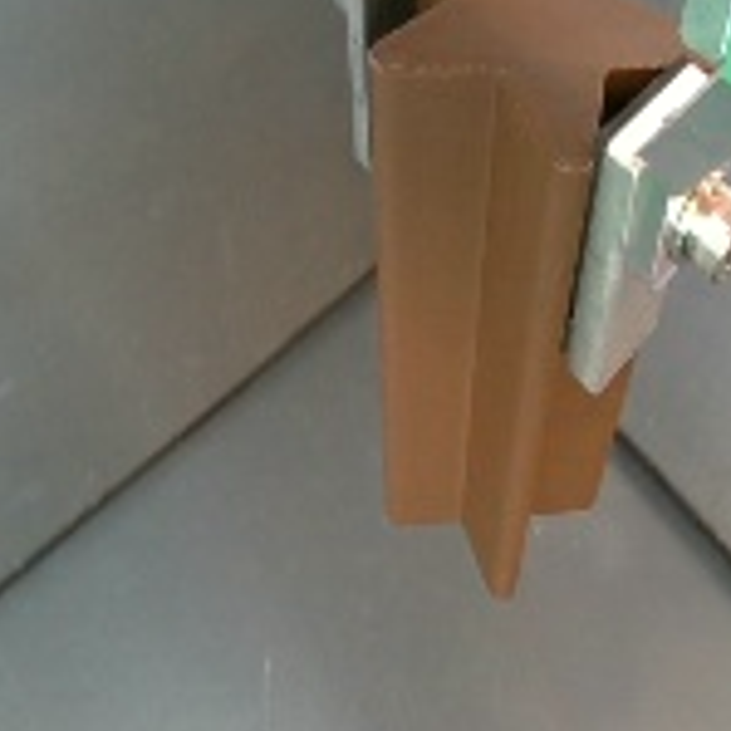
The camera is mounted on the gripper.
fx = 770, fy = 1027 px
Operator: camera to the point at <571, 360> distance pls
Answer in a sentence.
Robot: Along the camera's viewing axis, the point at <571, 360> is 5.1 inches out.
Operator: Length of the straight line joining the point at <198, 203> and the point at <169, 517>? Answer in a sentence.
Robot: The estimated distance from the point at <169, 517> to the point at <198, 203> is 4.1 inches.
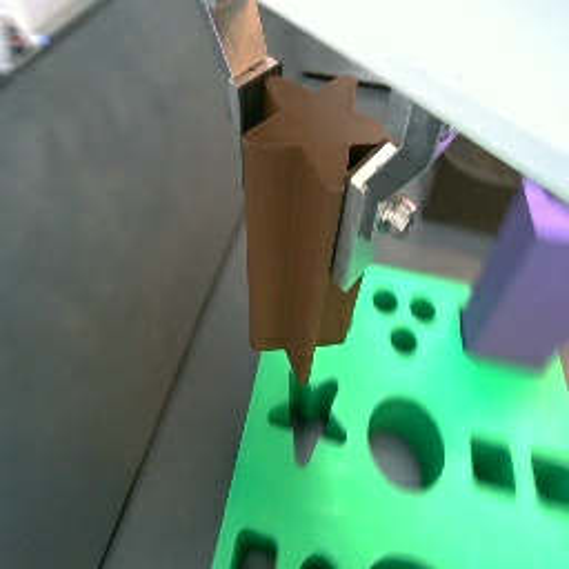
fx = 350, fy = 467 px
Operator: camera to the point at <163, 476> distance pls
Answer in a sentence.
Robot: Along the camera's viewing axis, the point at <163, 476> is 11.1 inches out.
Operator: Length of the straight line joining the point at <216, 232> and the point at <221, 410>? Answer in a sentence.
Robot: The estimated distance from the point at <221, 410> to the point at <216, 232> is 5.9 inches.
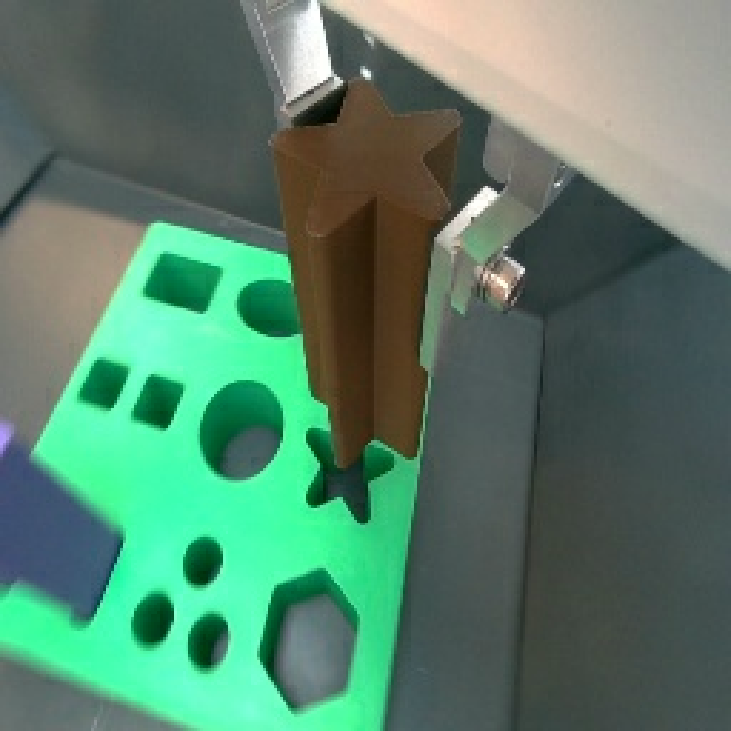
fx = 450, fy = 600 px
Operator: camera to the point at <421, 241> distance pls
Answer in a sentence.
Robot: Along the camera's viewing axis, the point at <421, 241> is 4.5 inches out.
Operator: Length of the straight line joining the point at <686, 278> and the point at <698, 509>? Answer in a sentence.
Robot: The estimated distance from the point at <698, 509> to the point at <686, 278> is 4.9 inches.
